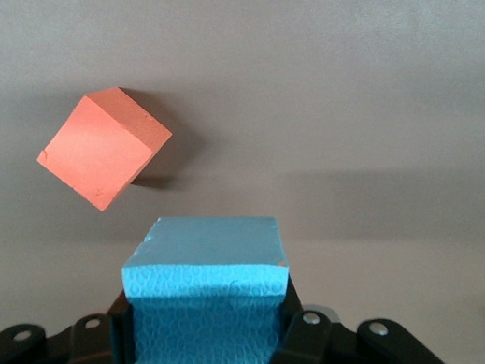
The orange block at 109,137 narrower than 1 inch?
No.
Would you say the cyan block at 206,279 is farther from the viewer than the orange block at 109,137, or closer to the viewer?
closer
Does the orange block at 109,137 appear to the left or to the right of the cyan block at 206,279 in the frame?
left
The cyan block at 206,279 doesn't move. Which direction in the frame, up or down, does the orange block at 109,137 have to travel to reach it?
down
